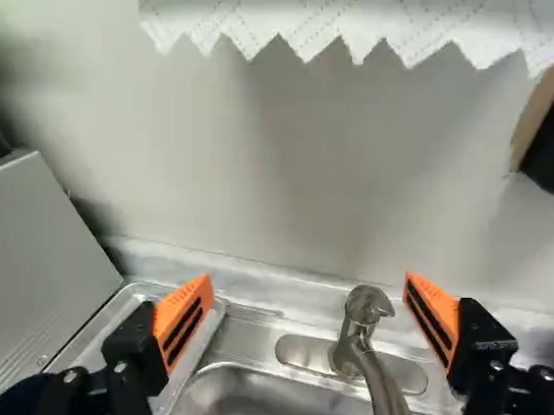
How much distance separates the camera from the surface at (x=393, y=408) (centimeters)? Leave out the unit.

18.9

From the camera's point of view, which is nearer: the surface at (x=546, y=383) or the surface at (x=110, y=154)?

surface at (x=546, y=383)

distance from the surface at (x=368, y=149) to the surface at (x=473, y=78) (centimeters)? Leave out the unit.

12.1

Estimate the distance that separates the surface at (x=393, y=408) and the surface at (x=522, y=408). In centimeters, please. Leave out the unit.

13.6

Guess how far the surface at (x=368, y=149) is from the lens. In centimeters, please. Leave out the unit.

30.0

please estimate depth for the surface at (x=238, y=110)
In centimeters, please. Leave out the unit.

32.7

